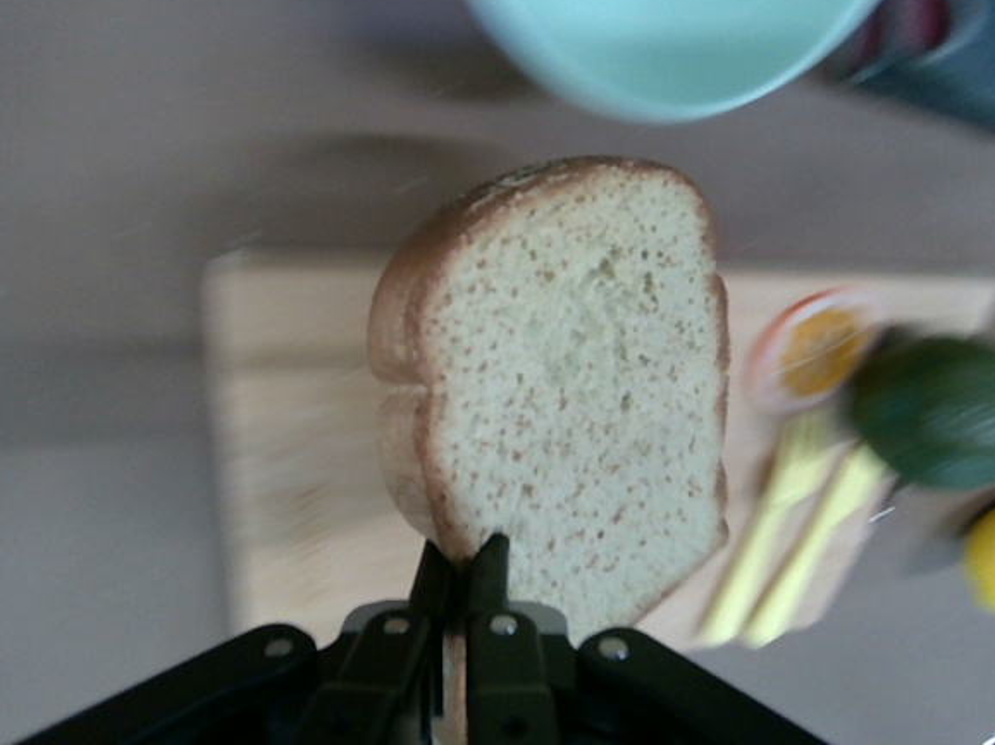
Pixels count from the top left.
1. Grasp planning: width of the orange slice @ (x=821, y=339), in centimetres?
About 6.4 centimetres.
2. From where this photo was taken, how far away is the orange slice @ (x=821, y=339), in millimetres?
About 279 millimetres.
